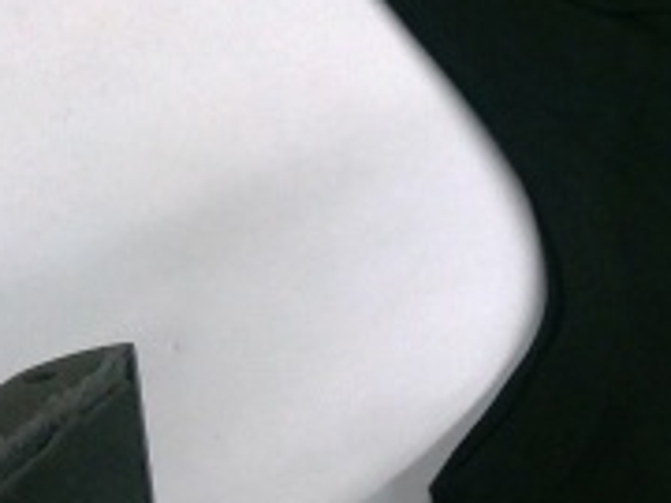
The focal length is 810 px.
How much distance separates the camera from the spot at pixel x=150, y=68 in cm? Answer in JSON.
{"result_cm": 20.4}
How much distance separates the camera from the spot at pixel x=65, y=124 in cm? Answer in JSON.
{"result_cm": 19.1}
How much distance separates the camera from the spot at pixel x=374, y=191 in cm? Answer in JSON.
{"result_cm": 19.3}
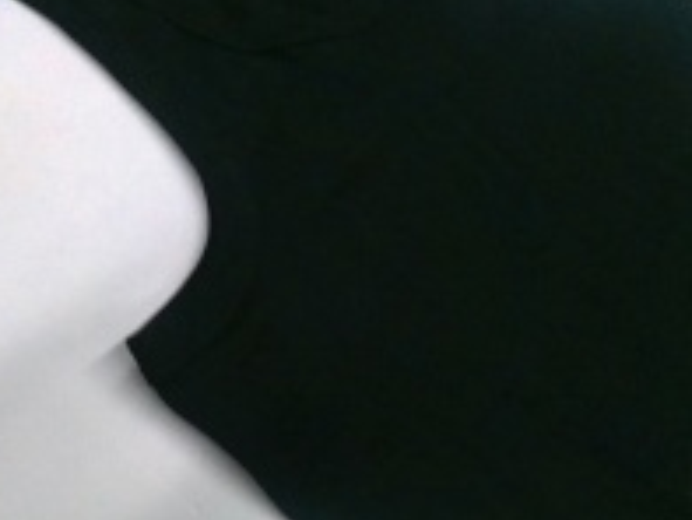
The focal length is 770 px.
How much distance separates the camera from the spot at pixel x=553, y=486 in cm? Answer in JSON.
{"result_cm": 25.0}
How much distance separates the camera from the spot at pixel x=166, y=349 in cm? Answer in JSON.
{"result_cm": 24.4}
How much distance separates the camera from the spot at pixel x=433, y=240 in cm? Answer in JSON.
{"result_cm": 29.8}
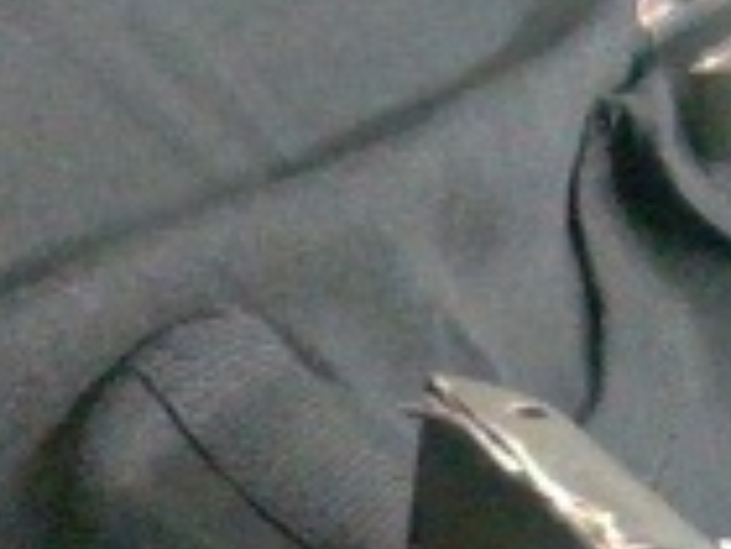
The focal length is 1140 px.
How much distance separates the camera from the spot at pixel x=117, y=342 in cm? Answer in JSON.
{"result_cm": 12.0}
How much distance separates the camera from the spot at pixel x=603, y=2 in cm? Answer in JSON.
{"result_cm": 26.2}
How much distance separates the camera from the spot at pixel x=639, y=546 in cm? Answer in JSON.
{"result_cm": 7.7}
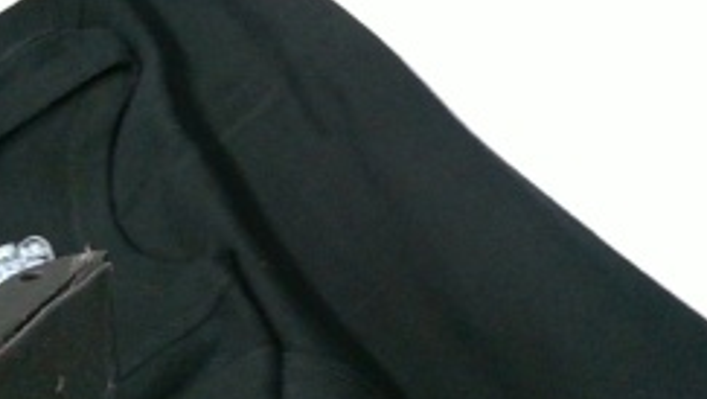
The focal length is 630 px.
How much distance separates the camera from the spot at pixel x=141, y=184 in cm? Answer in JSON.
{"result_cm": 24.5}
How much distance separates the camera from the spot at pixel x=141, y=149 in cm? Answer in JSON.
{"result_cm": 24.8}
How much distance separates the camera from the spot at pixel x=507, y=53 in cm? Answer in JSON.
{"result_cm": 24.4}
